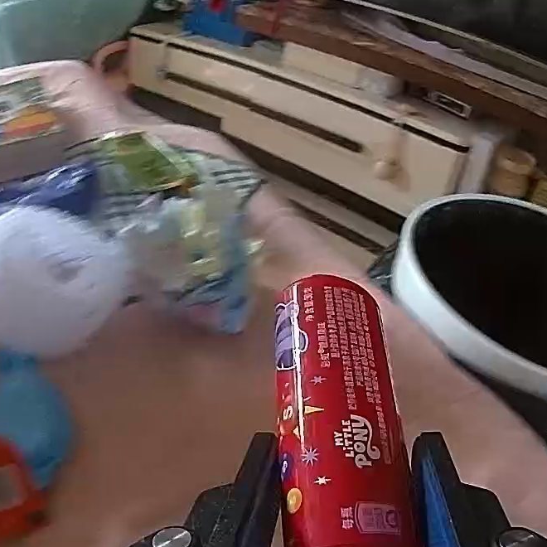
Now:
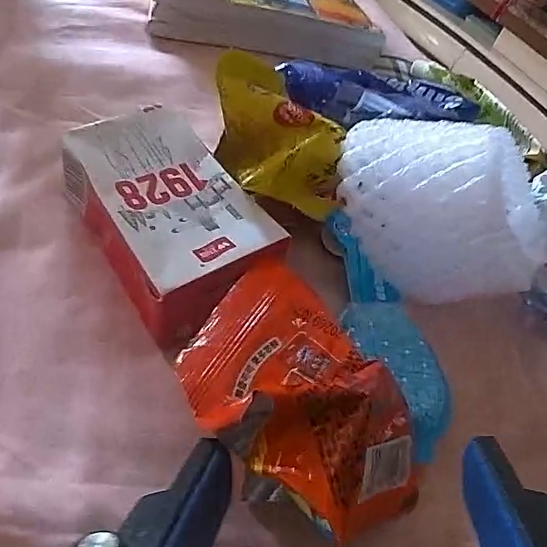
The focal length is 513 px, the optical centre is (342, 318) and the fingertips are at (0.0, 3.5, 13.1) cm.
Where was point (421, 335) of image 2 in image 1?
[47, 383]
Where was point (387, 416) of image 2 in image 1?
out of view
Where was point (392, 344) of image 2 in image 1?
[19, 400]
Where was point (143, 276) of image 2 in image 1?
out of view
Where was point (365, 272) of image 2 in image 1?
[2, 351]
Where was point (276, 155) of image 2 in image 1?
out of view
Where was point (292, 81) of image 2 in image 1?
out of view
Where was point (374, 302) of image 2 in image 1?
[11, 371]
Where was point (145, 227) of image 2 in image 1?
out of view
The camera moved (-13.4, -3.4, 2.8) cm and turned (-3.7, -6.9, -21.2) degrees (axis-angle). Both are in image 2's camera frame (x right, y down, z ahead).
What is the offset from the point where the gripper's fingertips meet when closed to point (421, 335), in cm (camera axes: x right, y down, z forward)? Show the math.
Same point in image 1: (47, 383)
Lens distortion: too large to triangulate
Estimated depth: about 18.4 cm
Right of the camera = (x - centre x) * depth / focal length = (421 - 342) * 18.4 / 513 = 2.8 cm
Down from the camera = (y - centre y) * depth / focal length = (335 - 318) * 18.4 / 513 = 0.6 cm
Offset = (right, down, depth) - fingertips = (2.8, 0.6, 18.4) - (0.0, 3.5, 13.1) = (2.8, -2.9, 5.3) cm
Between the fingers? no
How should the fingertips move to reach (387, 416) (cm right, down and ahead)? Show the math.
Same point in image 1: out of view, so can't triangulate
Estimated depth: about 12.0 cm
Right of the camera = (x - centre x) * depth / focal length = (387 - 342) * 12.0 / 513 = 1.1 cm
Down from the camera = (y - centre y) * depth / focal length = (416 - 318) * 12.0 / 513 = 2.3 cm
Offset = (right, down, depth) - fingertips = (1.1, 2.3, 12.0) - (0.0, 3.5, 13.1) = (1.1, -1.2, -1.1) cm
Between the fingers? maybe
